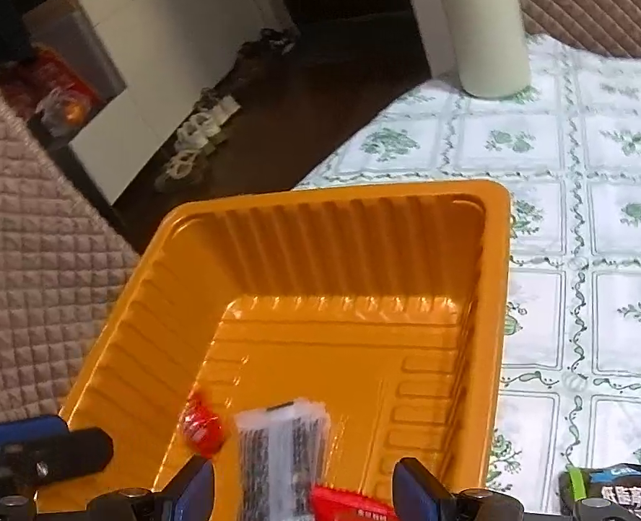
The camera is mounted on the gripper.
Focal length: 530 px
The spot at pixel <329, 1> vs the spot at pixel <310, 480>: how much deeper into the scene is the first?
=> The depth gap between the spot at pixel <310, 480> and the farther spot at pixel <329, 1> is 103.3 inches.
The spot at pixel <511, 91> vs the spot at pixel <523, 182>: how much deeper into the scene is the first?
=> The depth gap between the spot at pixel <523, 182> and the farther spot at pixel <511, 91> is 3.4 inches.
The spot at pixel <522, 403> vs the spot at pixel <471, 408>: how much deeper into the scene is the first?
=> The depth gap between the spot at pixel <471, 408> and the farther spot at pixel <522, 403> is 2.4 inches.
